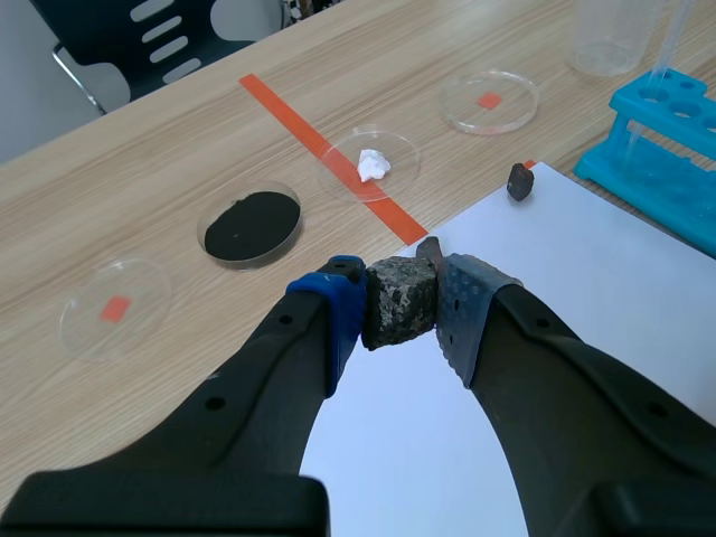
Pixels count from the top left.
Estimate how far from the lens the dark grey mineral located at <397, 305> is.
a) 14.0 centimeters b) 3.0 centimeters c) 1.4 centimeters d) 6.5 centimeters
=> a) 14.0 centimeters
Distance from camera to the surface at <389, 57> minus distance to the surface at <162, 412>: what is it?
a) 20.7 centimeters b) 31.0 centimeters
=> a) 20.7 centimeters
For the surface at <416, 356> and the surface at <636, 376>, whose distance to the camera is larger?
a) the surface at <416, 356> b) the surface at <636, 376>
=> a) the surface at <416, 356>
